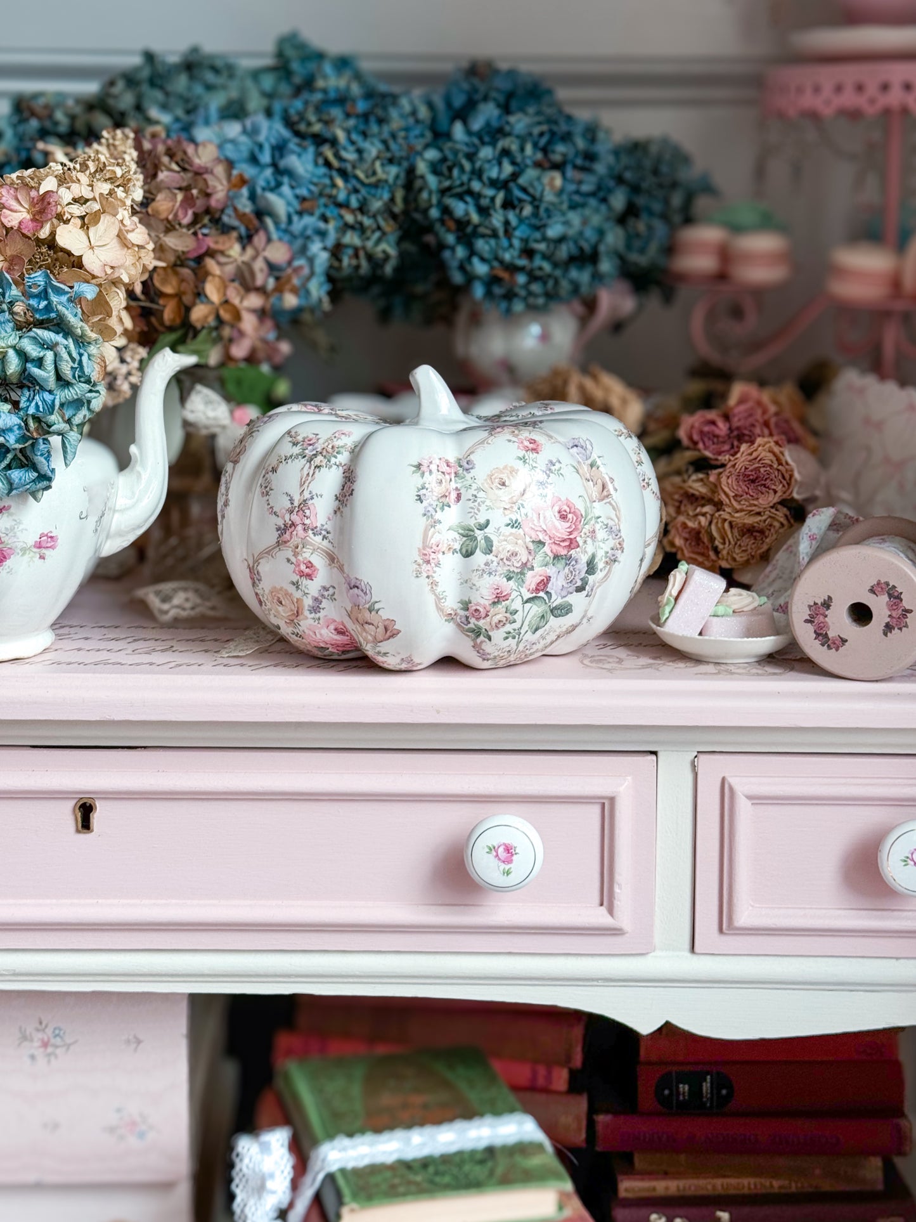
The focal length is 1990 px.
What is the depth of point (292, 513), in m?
0.995
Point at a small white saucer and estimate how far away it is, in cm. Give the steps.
Position in the image: (722, 645)
Endpoints: (652, 631), (790, 643)
Apparent span = √((790 − 652)² + (643 − 631)²) = 139 px
Physical span ≈ 7.3 cm
Distance = focal length × physical span / apparent span = 1990 × 7.3 / 139 = 104.5 cm
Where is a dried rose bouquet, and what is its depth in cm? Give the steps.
Position in the image: (736, 477)
Endpoints: (695, 562), (783, 386)
Apparent span = √((783 − 695)² + (562 − 386)²) = 197 px
Physical span ≈ 11.2 cm
Distance = focal length × physical span / apparent span = 1990 × 11.2 / 197 = 113.1 cm
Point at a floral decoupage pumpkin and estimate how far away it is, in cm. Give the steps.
Position in the image: (438, 527)
Endpoints: (222, 527), (658, 527)
Apparent span = 658 − 222 = 436 px
Physical span ≈ 21.9 cm
Distance = focal length × physical span / apparent span = 1990 × 21.9 / 436 = 100.0 cm
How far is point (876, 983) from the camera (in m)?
1.052
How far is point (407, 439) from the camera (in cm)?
98.8
